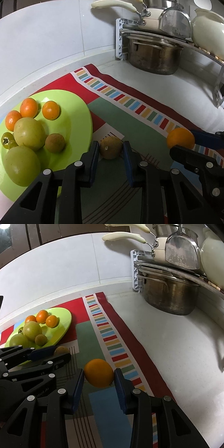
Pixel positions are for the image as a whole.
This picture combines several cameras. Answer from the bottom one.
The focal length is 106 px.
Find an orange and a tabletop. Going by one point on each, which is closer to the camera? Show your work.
Orange: at (98, 372), depth ≈ 10.9 cm
Tabletop: at (175, 344), depth ≈ 16.9 cm
Compare the depths: 10.9 < 16.9
Closer: orange
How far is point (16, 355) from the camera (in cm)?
12.1
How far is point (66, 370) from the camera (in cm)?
16.7
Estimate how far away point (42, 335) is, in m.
0.203
